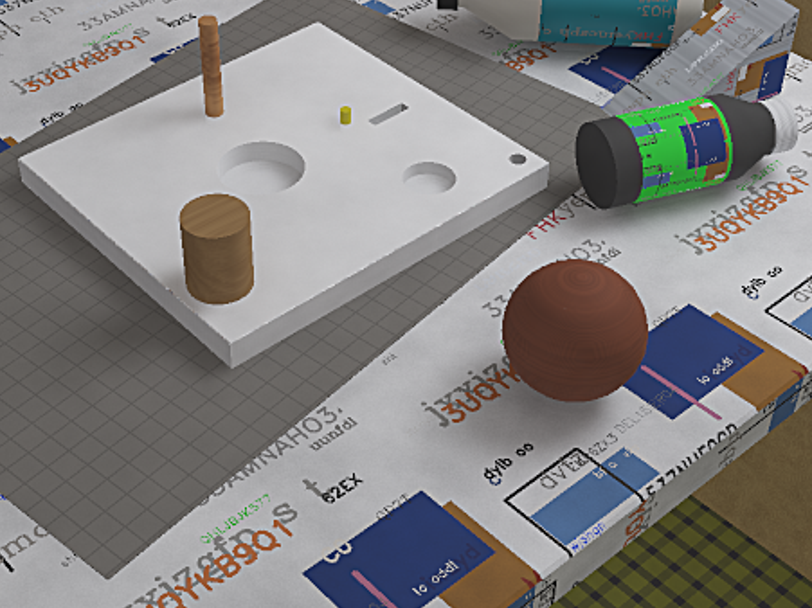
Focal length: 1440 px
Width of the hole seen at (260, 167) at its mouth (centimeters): 4.9
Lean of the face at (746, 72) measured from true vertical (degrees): 1
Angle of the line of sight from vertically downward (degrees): 48
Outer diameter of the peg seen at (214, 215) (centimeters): 3.4
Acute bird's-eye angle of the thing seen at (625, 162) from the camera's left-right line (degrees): 21
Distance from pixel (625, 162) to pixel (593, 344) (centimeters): 15.4
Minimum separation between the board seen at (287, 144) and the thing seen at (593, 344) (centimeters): 7.8
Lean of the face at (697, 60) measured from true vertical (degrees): 60
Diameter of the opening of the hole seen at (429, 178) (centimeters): 2.9
